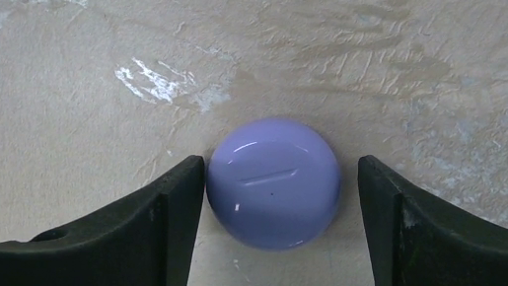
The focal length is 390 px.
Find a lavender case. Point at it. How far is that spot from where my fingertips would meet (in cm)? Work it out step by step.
Where the fingertips would meet: pixel (280, 164), depth ~ 15.0 cm
Lavender case: pixel (272, 188), depth ~ 13.3 cm
Ahead = object depth - fingertip depth = 13.3 - 15.0 = -1.7 cm
Right of the fingertips ~ -0.3 cm
Down from the fingertips ~ 0.7 cm
Straight-line distance = sqrt(ahead**2 + right**2 + down**2) = sqrt((-1.7)**2 + (-0.3)**2 + 0.7**2) = 1.9 cm
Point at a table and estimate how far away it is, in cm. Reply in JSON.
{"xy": [455, 0], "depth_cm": 14.4}
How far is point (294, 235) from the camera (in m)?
0.137
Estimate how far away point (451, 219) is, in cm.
8.6
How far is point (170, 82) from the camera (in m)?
0.152
